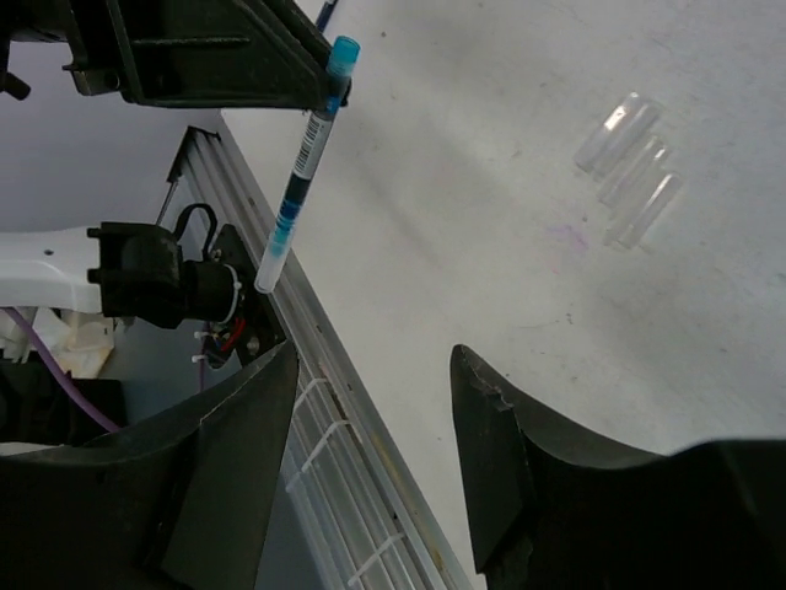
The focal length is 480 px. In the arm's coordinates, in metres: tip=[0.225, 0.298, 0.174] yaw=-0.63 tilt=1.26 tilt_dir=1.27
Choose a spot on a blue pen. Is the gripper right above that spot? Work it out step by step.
Blue pen: at (345, 52)
Going straight down, the gripper lands at: (585, 383)
Error right in the picture ≈ -0.007 m
Error up in the picture ≈ 0.109 m
Picture right, in the arm's axes = (cos(yaw), sin(yaw)) = (cos(-0.63), sin(-0.63)) = (0.808, -0.589)
Picture up, in the arm's axes = (-sin(yaw), cos(yaw)) = (0.589, 0.808)
Move = error right · picture right + error up · picture up = -0.007 · (0.808, -0.589) + 0.109 · (0.589, 0.808) = (0.059, 0.092) m
Target = tip + move = (0.225, 0.298) + (0.059, 0.092) = (0.284, 0.390) m
Distance to move = √(0.059² + 0.092²) = 0.109 m
Lined up (within 0.02 m)? 0.109 ≥ 0.02, so no
